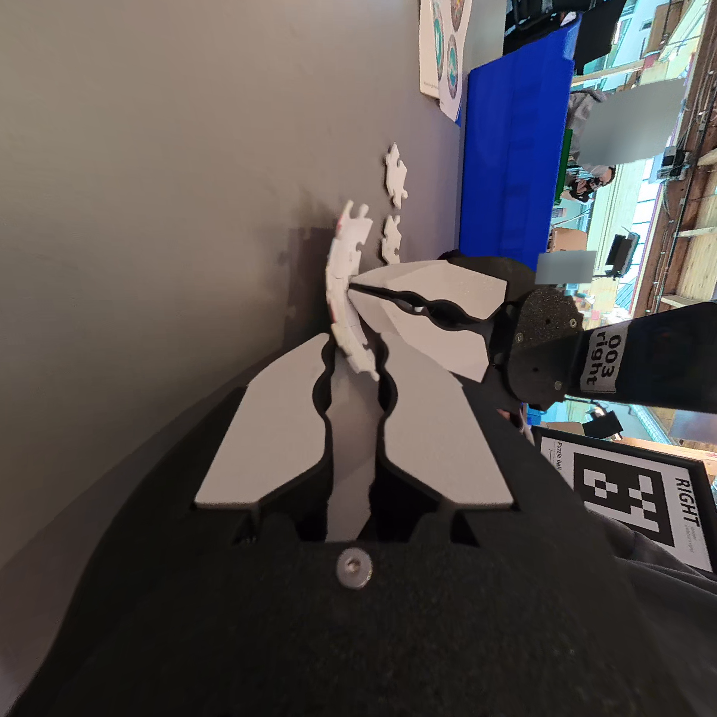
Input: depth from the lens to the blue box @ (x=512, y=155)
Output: Roughly 346 mm.
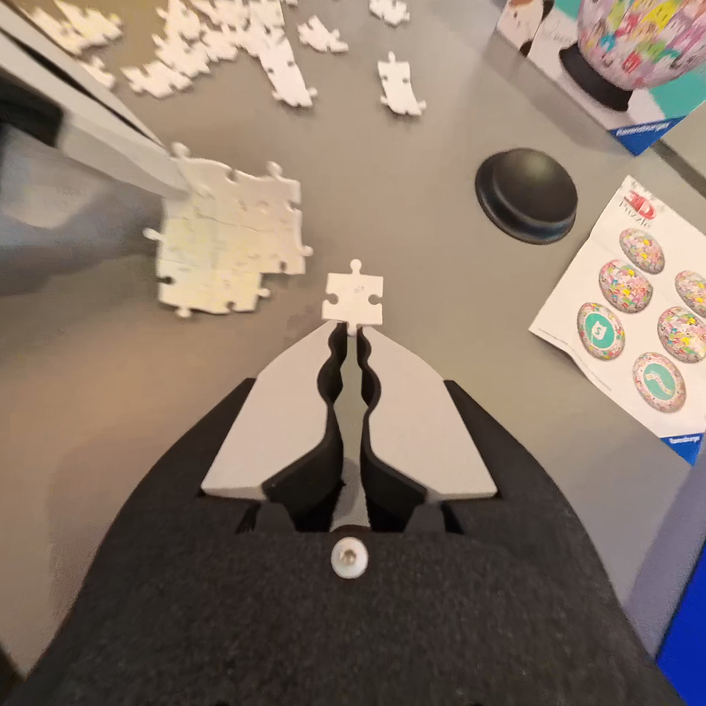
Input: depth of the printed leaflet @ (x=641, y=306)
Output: Roughly 236 mm.
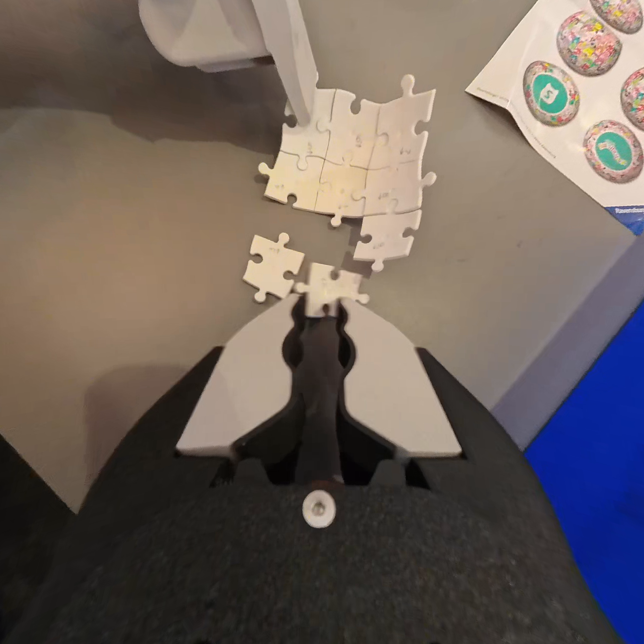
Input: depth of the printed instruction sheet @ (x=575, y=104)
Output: Roughly 182 mm.
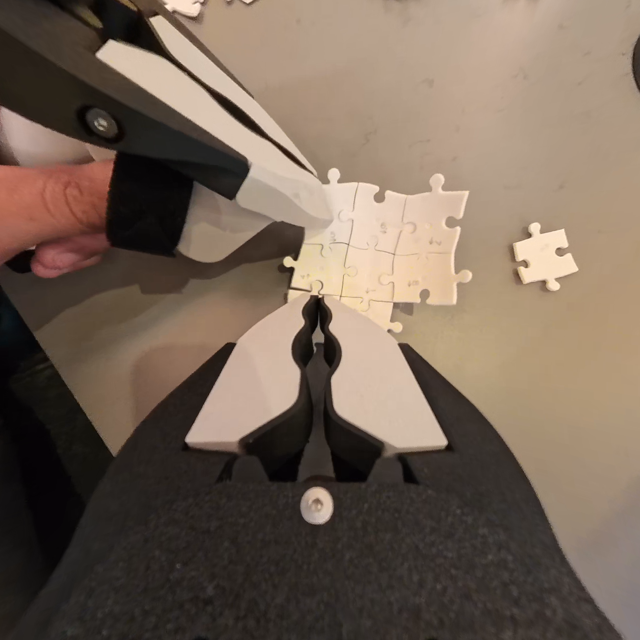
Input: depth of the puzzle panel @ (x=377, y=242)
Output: Roughly 139 mm.
